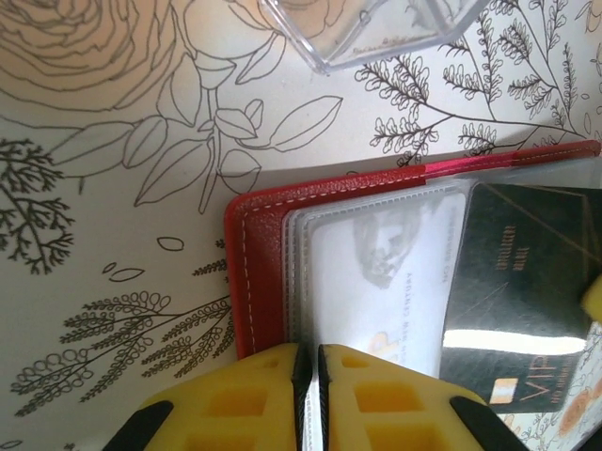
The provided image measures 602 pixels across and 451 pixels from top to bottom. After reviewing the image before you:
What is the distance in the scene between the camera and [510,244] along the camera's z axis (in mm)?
114

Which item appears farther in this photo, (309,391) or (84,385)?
(309,391)

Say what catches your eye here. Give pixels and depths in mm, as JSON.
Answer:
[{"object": "pale credit card", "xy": [376, 282], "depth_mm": 96}]

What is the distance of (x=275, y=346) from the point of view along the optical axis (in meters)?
0.09

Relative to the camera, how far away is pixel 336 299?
9.1cm

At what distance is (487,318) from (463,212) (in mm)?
40

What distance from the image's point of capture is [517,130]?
0.12 metres

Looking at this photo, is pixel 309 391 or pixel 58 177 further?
pixel 309 391

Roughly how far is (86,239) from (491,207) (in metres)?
0.10

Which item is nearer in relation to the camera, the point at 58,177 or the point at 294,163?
the point at 58,177

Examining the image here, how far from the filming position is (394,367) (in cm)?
7.5

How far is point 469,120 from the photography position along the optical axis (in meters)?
0.11

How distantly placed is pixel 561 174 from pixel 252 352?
125 millimetres

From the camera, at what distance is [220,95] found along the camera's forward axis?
0.07 m

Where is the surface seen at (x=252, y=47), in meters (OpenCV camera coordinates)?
(-0.010, -0.035, 0.071)

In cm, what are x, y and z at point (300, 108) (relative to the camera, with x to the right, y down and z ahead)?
(-0.1, -2.6, 8.1)

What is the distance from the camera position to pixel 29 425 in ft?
0.23
